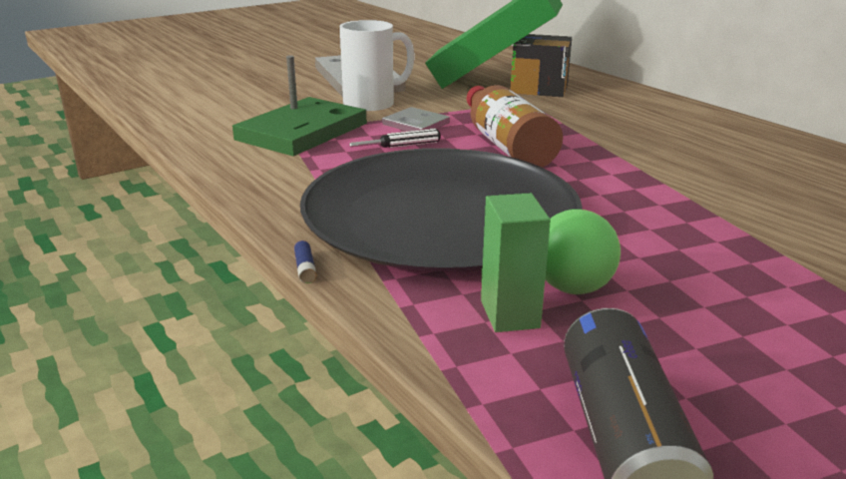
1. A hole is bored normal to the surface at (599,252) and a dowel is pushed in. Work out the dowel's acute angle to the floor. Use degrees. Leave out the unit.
26
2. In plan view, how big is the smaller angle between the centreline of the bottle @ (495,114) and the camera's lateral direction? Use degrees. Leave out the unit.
72
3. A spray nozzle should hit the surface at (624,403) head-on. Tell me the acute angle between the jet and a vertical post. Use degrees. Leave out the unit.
29
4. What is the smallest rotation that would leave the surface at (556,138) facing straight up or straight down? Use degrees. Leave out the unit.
90
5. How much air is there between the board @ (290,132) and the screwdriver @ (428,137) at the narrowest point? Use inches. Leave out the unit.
1.6
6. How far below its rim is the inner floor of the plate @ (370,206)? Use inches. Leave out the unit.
0.7
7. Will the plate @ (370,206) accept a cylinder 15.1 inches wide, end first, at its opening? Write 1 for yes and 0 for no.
0
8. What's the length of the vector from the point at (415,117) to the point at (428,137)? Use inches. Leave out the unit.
3.1
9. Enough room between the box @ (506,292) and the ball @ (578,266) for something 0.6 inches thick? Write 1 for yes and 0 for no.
0
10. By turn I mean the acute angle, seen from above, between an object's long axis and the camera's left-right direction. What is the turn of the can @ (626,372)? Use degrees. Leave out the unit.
89
